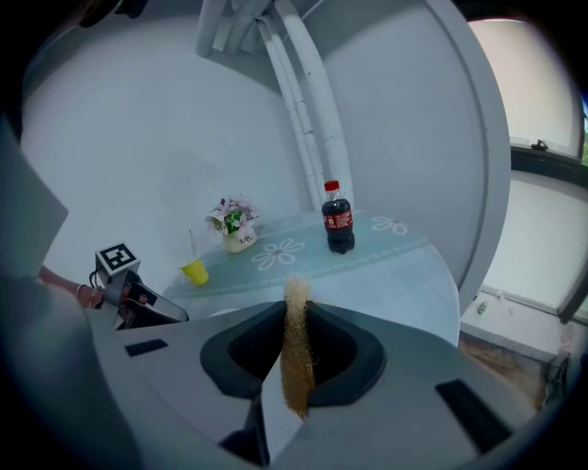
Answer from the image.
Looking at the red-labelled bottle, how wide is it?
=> 56 millimeters
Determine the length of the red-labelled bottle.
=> 160 millimeters
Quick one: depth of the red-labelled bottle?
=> 269 millimeters
